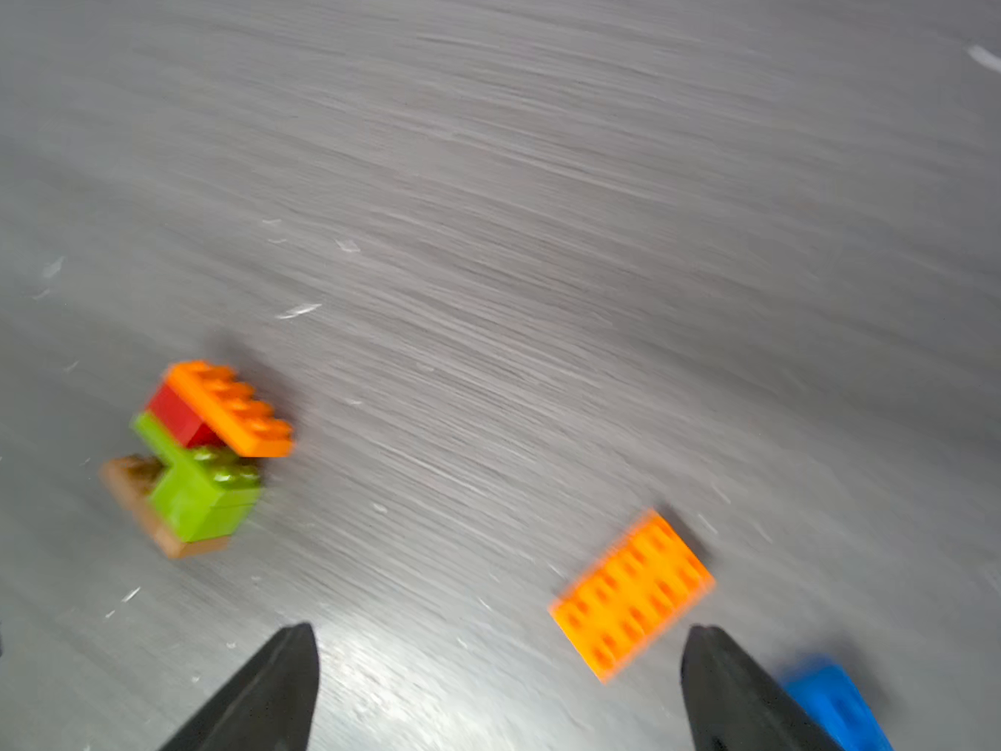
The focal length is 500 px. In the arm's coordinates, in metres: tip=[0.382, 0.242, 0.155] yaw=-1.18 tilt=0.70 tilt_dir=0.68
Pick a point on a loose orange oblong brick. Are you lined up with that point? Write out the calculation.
Loose orange oblong brick: at (633, 595)
Going straight down, the gripper lands at: (589, 549)
Gap right in the image ≈ 0.020 m
Gap up in the image ≈ -0.016 m
Image right, in the arm's axes = (cos(yaw), sin(yaw)) = (cos(-1.18), sin(-1.18)) = (0.381, -0.925)
Image up, in the arm's axes = (-sin(yaw), cos(yaw)) = (0.925, 0.381)
Move = gap right × image right + gap up × image up = 0.020 × (0.381, -0.925) + (-0.016) × (0.925, 0.381) = (-0.007, -0.025) m
Goal = tip + move = (0.382, 0.242) + (-0.007, -0.025) = (0.375, 0.217) m
Distance to move = √((-0.007)² + (-0.025)²) = 0.026 m
Lined up (within 0.02 m)? 0.026 ≥ 0.02, so no
